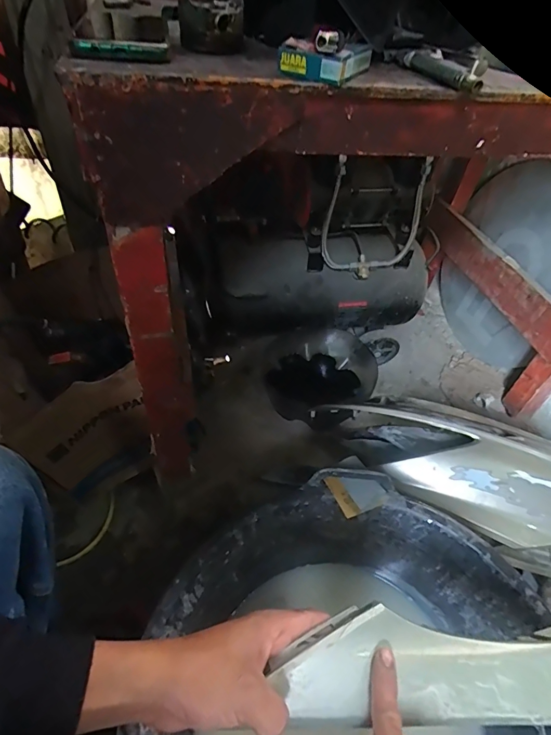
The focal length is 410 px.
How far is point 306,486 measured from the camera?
541 millimetres

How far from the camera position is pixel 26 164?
2.765 ft

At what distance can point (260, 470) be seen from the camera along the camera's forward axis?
0.83m

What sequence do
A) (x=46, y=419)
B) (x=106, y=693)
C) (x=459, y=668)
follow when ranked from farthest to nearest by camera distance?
1. (x=46, y=419)
2. (x=459, y=668)
3. (x=106, y=693)

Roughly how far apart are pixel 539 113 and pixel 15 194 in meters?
0.88

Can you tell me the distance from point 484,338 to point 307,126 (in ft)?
2.79

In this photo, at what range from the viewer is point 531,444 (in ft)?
2.21

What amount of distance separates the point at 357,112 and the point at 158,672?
17.86 inches

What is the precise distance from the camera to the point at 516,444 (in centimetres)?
65.8

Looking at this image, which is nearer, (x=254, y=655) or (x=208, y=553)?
(x=254, y=655)

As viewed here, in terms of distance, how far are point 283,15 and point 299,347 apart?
2.188 feet

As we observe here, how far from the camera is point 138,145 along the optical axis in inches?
13.01

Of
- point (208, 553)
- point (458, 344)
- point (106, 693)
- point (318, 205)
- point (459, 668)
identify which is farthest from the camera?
point (458, 344)

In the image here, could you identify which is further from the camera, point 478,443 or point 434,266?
point 434,266

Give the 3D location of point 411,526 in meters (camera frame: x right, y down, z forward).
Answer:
(0.179, 0.209, 0.543)

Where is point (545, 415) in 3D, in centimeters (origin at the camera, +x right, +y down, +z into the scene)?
(58.5, 10.4, 89.5)

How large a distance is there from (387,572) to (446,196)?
891mm

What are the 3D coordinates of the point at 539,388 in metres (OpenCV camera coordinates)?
(0.538, 0.043, 0.843)

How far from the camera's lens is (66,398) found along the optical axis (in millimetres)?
564

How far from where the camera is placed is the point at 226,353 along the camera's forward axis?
102.3cm

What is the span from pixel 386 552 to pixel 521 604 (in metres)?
0.17

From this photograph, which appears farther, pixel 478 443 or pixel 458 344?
pixel 458 344

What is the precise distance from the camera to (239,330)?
93.6cm
